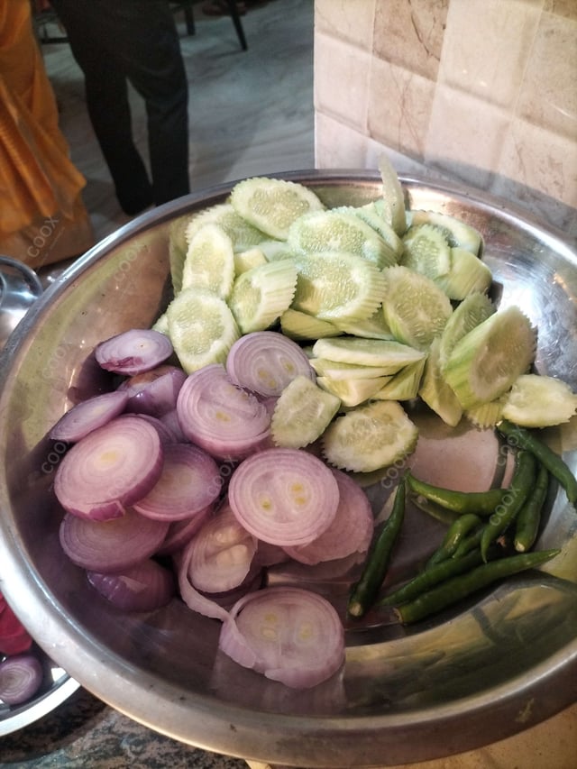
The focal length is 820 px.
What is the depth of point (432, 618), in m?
0.386
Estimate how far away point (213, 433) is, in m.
0.405
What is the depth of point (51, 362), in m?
0.450
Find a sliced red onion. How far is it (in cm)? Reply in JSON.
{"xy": [285, 636], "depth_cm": 36.7}
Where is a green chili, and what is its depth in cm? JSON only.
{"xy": [469, 584], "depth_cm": 38.4}
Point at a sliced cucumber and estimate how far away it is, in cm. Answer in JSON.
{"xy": [368, 352], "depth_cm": 43.1}
